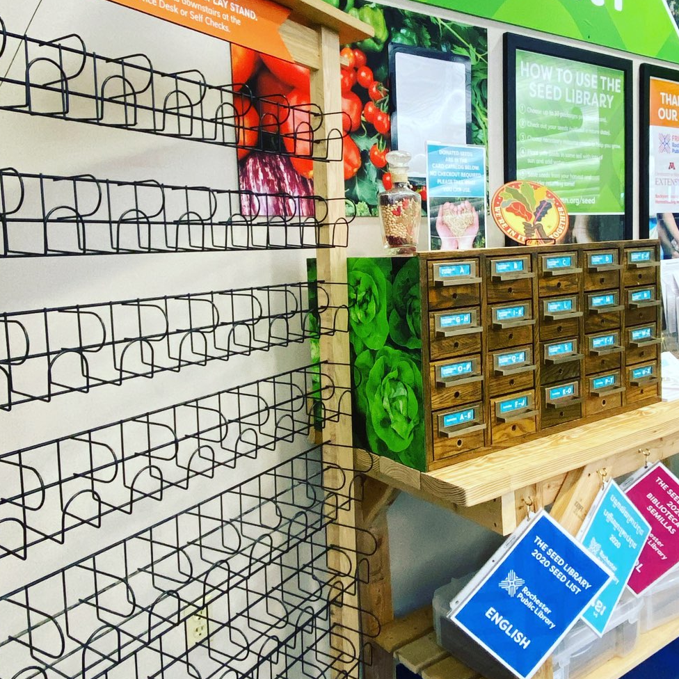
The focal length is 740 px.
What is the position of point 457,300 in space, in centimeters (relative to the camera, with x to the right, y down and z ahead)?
(21, -7, 132)

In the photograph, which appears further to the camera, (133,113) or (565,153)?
(565,153)

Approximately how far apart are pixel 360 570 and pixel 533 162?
1245 millimetres

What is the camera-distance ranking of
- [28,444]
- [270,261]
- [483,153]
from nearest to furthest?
[28,444], [270,261], [483,153]

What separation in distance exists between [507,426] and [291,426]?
1.73ft

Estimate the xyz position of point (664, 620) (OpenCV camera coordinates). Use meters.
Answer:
(0.80, 0.69, 1.73)

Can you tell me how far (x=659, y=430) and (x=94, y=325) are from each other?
1174 millimetres

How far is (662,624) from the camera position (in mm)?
1718

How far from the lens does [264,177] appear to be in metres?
1.62

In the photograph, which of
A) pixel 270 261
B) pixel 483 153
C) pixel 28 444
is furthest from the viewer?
pixel 483 153

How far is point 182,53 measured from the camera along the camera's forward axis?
152 centimetres

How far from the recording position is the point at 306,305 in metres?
1.72

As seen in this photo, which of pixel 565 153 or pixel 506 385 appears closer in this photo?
pixel 506 385

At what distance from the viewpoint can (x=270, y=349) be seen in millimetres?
1668

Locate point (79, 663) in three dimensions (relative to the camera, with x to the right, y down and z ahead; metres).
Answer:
(-0.49, 0.61, 1.41)

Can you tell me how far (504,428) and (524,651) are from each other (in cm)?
41

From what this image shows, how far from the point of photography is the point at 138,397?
147cm

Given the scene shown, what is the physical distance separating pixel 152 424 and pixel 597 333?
0.95 meters

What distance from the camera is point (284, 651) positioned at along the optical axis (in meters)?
1.64

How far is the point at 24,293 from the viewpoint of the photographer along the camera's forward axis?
4.42 feet

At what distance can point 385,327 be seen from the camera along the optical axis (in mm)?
1370

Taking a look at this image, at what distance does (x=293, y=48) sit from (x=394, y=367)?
22.9 inches
